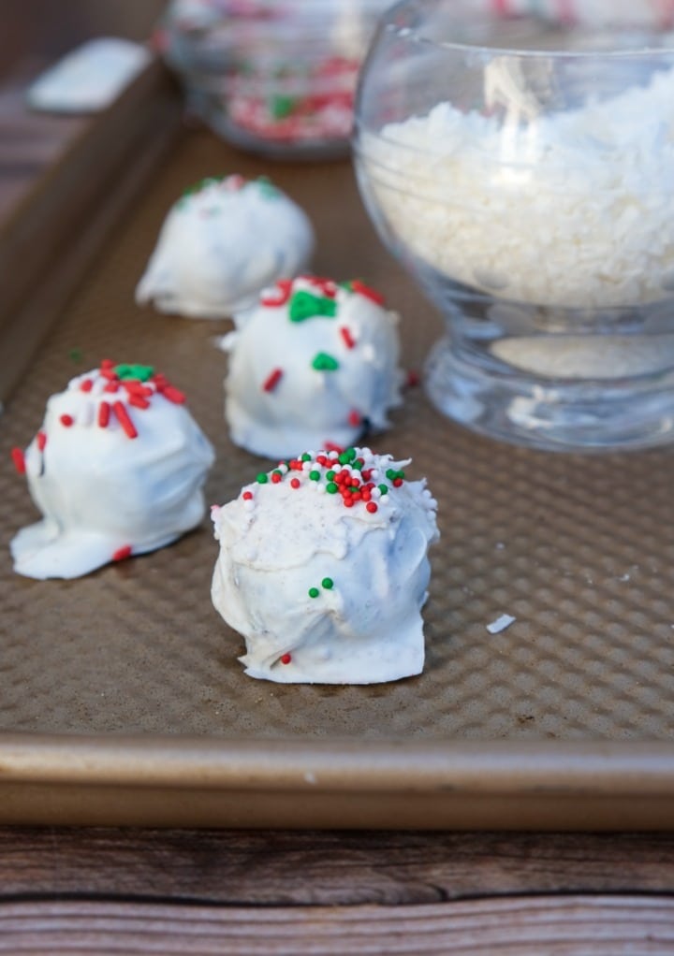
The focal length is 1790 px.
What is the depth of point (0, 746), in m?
0.262
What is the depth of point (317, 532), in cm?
28.6
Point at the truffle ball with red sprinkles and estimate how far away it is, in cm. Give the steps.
Pixel: (328, 568)
Endpoints: (311, 683), (345, 449)
Span in pixels = √((345 - 311)² + (683 - 449)²) = 236 px
Real span ≈ 3.8 cm
Distance = focal length · real span / span in pixels = 1790 · 3.8 / 236 = 28.8 cm
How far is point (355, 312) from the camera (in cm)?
35.4
